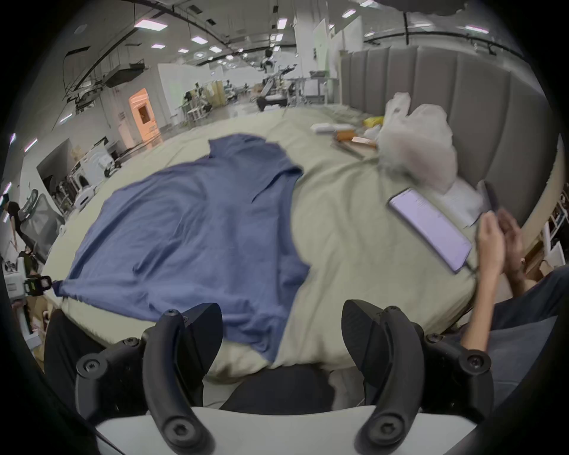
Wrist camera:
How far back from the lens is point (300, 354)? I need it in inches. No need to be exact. approx. 5 inches
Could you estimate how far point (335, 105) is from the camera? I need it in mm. approx. 803 millimetres
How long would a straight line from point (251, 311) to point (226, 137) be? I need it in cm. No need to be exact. approx. 47 centimetres
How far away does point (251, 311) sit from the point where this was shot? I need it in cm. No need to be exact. approx. 16 centimetres
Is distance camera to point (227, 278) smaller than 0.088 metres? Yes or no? no
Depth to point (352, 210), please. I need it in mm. approx. 242 millimetres
